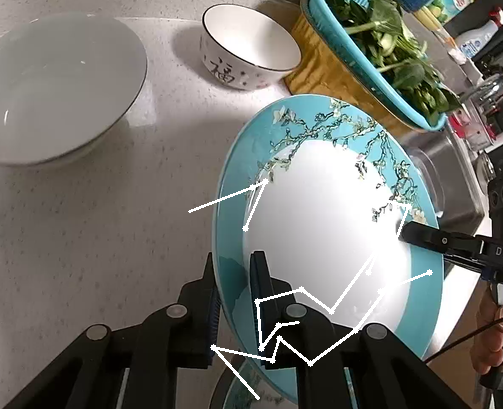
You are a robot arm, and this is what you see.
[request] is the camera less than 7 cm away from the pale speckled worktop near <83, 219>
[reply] Nope
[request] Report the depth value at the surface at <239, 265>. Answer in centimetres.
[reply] 12.5 cm
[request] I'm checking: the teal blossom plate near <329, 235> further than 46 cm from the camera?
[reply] Nope
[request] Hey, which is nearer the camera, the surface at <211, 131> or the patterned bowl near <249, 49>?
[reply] The surface at <211, 131>
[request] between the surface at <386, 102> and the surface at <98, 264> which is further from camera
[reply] The surface at <386, 102>
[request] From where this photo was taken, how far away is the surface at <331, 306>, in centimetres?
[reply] 16.3 cm
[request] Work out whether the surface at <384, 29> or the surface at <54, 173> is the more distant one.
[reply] The surface at <384, 29>
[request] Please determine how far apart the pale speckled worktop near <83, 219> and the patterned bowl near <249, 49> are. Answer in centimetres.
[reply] 29.4 cm
